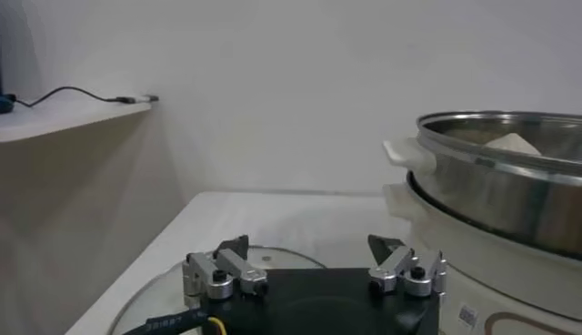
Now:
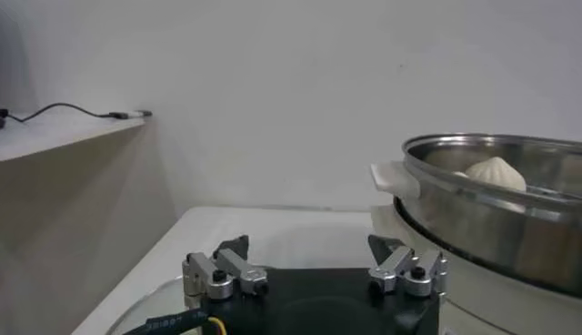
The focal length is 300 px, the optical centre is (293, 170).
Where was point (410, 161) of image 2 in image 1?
[425, 134]
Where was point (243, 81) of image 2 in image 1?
[249, 63]
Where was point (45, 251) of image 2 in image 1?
[57, 238]
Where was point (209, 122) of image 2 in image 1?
[216, 106]
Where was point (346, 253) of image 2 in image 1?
[355, 235]
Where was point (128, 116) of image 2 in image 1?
[135, 101]
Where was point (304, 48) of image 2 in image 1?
[311, 28]
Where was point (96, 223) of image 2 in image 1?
[106, 209]
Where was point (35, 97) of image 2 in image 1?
[42, 83]
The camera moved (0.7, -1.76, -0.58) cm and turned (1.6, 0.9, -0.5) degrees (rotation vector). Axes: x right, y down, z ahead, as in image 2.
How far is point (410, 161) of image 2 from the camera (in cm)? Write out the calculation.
Match in image 1: (425, 134)
Lens distortion: small
Without the rotation = (425, 134) rotated by (-1.6, -0.9, 0.5) degrees = (419, 144)
Parallax in y = 144 - 161 = -17 px
Pixels from centre = 144 - 170 = -26 px
Depth = (focal length * move down - pixels from centre * move ahead) / parallax = (300 * (-1.76) - (-26) * (-0.58)) / (-17) = (-528 - 15.08) / (-17) = -543.08 / (-17) = 31.9 cm
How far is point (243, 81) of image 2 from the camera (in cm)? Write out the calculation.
Match in image 1: (249, 63)
Lens distortion: small
Without the rotation = (249, 63) rotated by (-1.6, -0.9, 0.5) degrees = (246, 72)
Parallax in y = 72 - 81 = -9 px, too small to triangulate
Depth by eye ~ 64.0 cm
